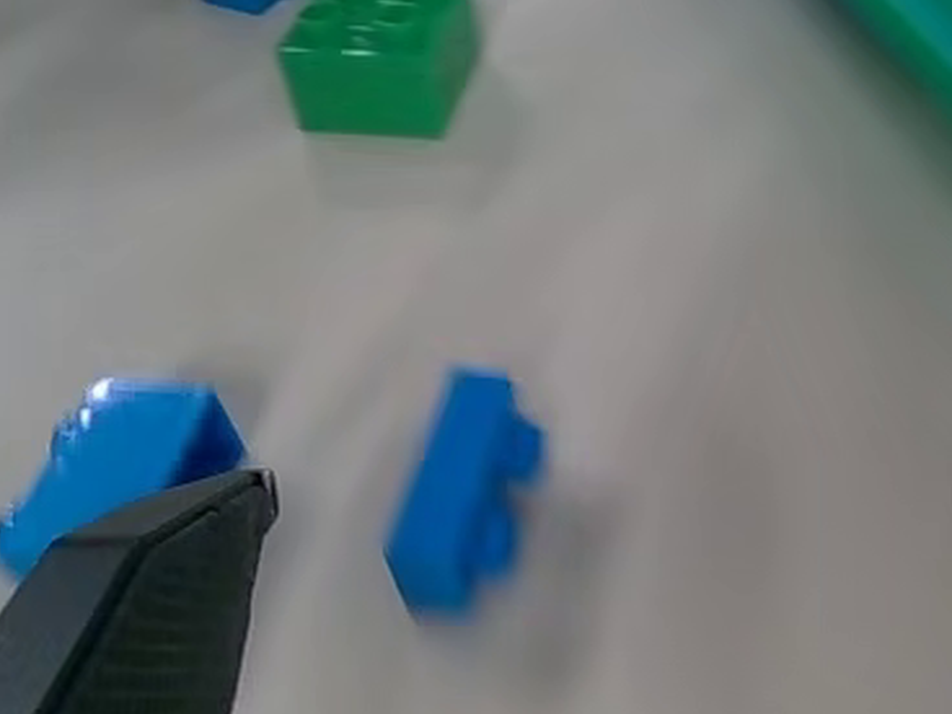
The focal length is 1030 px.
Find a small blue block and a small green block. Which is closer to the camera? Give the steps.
Small blue block: pixel (138, 438), depth ≈ 14.9 cm
Small green block: pixel (378, 50), depth ≈ 20.3 cm
Depths: 14.9 < 20.3
Closer: small blue block
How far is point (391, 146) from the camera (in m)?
0.211
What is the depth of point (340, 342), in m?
0.177
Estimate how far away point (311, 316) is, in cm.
18.2
